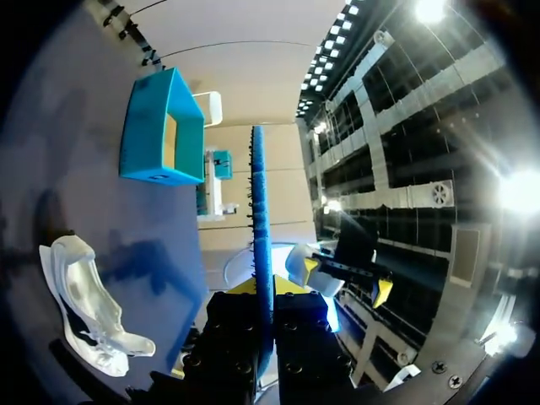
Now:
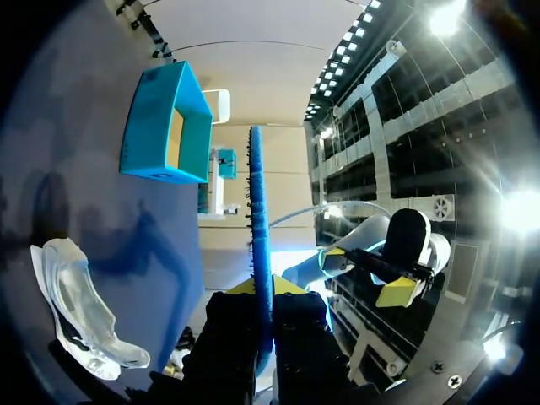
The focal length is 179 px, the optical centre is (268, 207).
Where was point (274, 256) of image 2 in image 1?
[277, 253]
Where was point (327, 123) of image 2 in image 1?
[321, 118]
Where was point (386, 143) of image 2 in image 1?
[380, 133]
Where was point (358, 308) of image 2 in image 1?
[364, 300]
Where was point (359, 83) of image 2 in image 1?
[349, 75]
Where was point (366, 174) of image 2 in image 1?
[363, 165]
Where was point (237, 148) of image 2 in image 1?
[231, 149]
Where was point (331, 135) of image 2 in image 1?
[325, 129]
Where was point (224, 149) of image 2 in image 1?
[218, 151]
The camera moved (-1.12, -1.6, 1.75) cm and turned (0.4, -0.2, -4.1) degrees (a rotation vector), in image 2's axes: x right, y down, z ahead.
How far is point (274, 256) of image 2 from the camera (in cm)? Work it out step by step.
Same point in image 1: (277, 253)
Lens distortion: small
With the camera's turn undone = (277, 253) rotated by (-0.4, 0.2, 4.1) degrees = (274, 255)
Shift in y = 255 - 256 = -1 px, too small to triangulate
Depth: about 194.5 cm
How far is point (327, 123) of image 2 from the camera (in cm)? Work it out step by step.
Same point in image 1: (321, 118)
Lens distortion: too large to triangulate
Depth: about 599.3 cm
